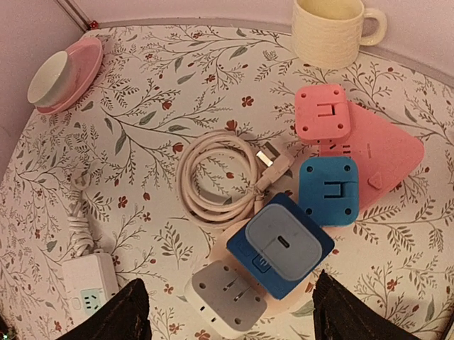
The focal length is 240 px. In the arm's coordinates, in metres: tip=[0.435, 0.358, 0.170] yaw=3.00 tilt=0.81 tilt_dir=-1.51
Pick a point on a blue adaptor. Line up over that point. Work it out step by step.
Blue adaptor: at (328, 190)
Spot straight below the gripper: (252, 276)
Error right in the image ≈ 0.066 m
Error up in the image ≈ 0.067 m
Image right, in the arm's axes = (cos(yaw), sin(yaw)) = (cos(3.00), sin(3.00)) = (-0.990, 0.141)
Image up, in the arm's axes = (-sin(yaw), cos(yaw)) = (-0.141, -0.990)
Move = error right * image right + error up * image up = 0.066 * (-0.990, 0.141) + 0.067 * (-0.141, -0.990) = (-0.075, -0.057) m
New position = tip + move = (0.435, 0.358) + (-0.075, -0.057) = (0.360, 0.301) m
Distance to move = sqrt((-0.075)^2 + (-0.057)^2) = 0.094 m
Lined up before the move (within 0.02 m)? 0.094 >= 0.02, so no
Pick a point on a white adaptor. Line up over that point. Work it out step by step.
White adaptor: at (227, 301)
Spot straight below the gripper: (252, 276)
Error right in the image ≈ -0.024 m
Error up in the image ≈ -0.024 m
Image right, in the arm's axes = (cos(yaw), sin(yaw)) = (cos(3.00), sin(3.00)) = (-0.990, 0.141)
Image up, in the arm's axes = (-sin(yaw), cos(yaw)) = (-0.141, -0.990)
Move = error right * image right + error up * image up = -0.024 * (-0.990, 0.141) + (-0.024) * (-0.141, -0.990) = (0.027, 0.020) m
New position = tip + move = (0.435, 0.358) + (0.027, 0.020) = (0.462, 0.378) m
Distance to move = sqrt(0.027^2 + 0.020^2) = 0.034 m
Lined up before the move (within 0.02 m)? 0.034 >= 0.02, so no
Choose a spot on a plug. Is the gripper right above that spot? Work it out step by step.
Plug: at (277, 167)
Spot straight below the gripper: (252, 276)
Error right in the image ≈ 0.022 m
Error up in the image ≈ 0.099 m
Image right, in the arm's axes = (cos(yaw), sin(yaw)) = (cos(3.00), sin(3.00)) = (-0.990, 0.141)
Image up, in the arm's axes = (-sin(yaw), cos(yaw)) = (-0.141, -0.990)
Move = error right * image right + error up * image up = 0.022 * (-0.990, 0.141) + 0.099 * (-0.141, -0.990) = (-0.036, -0.095) m
New position = tip + move = (0.435, 0.358) + (-0.036, -0.095) = (0.399, 0.263) m
Distance to move = sqrt((-0.036)^2 + (-0.095)^2) = 0.102 m
Lined up (within 0.02 m)? 0.102 >= 0.02, so no
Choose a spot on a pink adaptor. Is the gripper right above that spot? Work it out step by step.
Pink adaptor: at (323, 114)
Spot straight below the gripper: (252, 276)
Error right in the image ≈ 0.074 m
Error up in the image ≈ 0.145 m
Image right, in the arm's axes = (cos(yaw), sin(yaw)) = (cos(3.00), sin(3.00)) = (-0.990, 0.141)
Image up, in the arm's axes = (-sin(yaw), cos(yaw)) = (-0.141, -0.990)
Move = error right * image right + error up * image up = 0.074 * (-0.990, 0.141) + 0.145 * (-0.141, -0.990) = (-0.094, -0.133) m
New position = tip + move = (0.435, 0.358) + (-0.094, -0.133) = (0.341, 0.225) m
Distance to move = sqrt((-0.094)^2 + (-0.133)^2) = 0.163 m
Lined up (within 0.02 m)? 0.163 >= 0.02, so no
